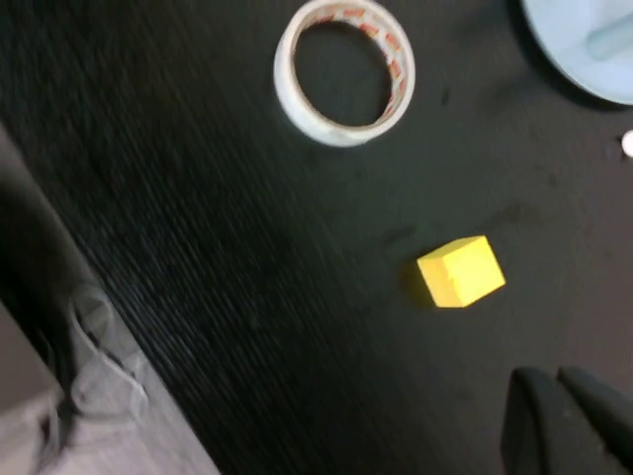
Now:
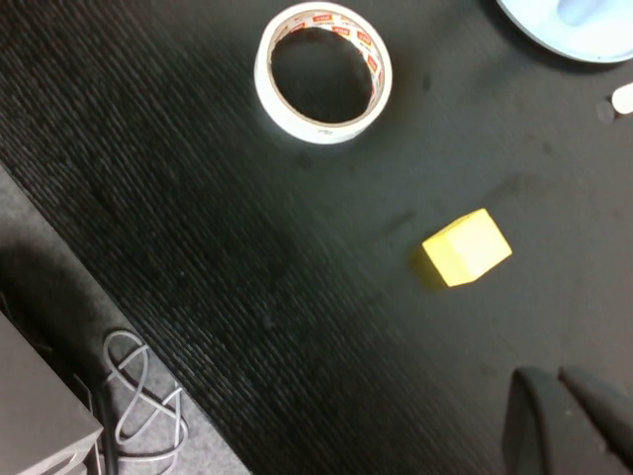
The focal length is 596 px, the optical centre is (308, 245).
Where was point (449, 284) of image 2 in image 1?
[439, 305]
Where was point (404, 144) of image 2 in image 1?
[414, 157]
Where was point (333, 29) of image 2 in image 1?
[362, 26]
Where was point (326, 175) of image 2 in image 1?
[334, 178]
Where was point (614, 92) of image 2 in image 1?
[625, 134]
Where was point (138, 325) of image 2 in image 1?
[122, 308]
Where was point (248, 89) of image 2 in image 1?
[266, 77]
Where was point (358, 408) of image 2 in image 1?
[332, 418]
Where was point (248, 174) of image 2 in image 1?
[255, 166]
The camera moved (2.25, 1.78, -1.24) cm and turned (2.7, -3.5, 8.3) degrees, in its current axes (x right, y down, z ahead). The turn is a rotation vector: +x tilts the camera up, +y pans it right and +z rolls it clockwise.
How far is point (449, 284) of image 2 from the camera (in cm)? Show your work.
Same point in image 1: (439, 305)
Lens distortion: small
With the camera's turn undone = (439, 305) rotated by (-2.7, 3.5, -8.3) degrees = (488, 312)
Disparity in x = 488 - 449 = 39 px
Pixels from centre = 488 - 308 = 180 px
Depth = (focal length * move right - pixels from centre * move ahead) / disparity = (596 * 2.25 - 180 * (-1.24)) / 39 = (1341 - (-223.2)) / 39 = 1564.2 / 39 = 40.1 cm
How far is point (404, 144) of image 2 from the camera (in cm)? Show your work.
Same point in image 1: (414, 157)
Lens distortion: small
With the camera's turn undone = (414, 157) rotated by (-2.7, 3.5, -8.3) degrees = (439, 167)
Disparity in x = 439 - 404 = 35 px
Pixels from centre = 439 - 308 = 131 px
Depth = (focal length * move right - pixels from centre * move ahead) / disparity = (596 * 2.25 - 131 * (-1.24)) / 35 = (1341 - (-162.44)) / 35 = 1503.44 / 35 = 43.0 cm
